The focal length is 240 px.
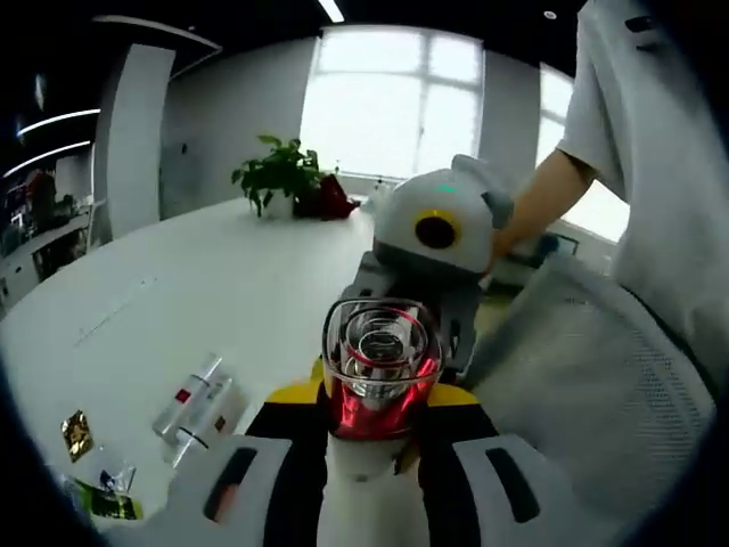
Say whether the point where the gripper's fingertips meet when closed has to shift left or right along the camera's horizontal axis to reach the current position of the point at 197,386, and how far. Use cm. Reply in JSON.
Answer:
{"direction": "left", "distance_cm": 17.2}

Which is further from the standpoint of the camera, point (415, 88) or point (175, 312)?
point (415, 88)

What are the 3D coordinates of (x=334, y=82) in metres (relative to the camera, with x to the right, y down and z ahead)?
(-0.366, -1.974, 1.908)

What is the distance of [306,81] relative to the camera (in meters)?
1.888

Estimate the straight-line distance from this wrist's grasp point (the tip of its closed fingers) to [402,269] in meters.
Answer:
0.074

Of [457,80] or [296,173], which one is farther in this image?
[457,80]

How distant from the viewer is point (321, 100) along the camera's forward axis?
2000 mm

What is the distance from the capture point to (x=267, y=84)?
191.1 cm

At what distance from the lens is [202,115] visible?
2.051 m

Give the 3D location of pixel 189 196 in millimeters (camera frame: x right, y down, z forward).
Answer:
(-2435, -1041, 2480)

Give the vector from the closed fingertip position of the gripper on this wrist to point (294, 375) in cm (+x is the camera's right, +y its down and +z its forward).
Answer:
(-8.7, 7.0, 13.5)

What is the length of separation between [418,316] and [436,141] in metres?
2.454

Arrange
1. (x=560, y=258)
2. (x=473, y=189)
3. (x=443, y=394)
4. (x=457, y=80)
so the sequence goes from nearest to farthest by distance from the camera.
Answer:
(x=443, y=394), (x=473, y=189), (x=560, y=258), (x=457, y=80)

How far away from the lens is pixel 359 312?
3.39 inches

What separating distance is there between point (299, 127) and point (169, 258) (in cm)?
220.0

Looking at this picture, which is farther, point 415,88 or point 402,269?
point 415,88

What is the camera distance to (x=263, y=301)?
0.389 metres

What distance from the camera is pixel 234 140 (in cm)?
218.7

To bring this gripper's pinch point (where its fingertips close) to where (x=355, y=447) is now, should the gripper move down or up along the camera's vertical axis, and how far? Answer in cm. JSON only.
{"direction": "down", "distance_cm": 1.8}

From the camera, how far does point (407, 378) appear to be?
72mm

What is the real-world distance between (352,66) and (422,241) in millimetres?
2711

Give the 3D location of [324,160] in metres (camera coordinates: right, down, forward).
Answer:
(-0.466, -1.158, 2.252)

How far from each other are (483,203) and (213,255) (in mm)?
628

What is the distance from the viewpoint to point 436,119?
1968 millimetres

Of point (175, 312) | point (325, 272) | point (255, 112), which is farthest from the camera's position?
point (255, 112)

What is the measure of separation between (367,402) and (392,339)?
0.024 meters
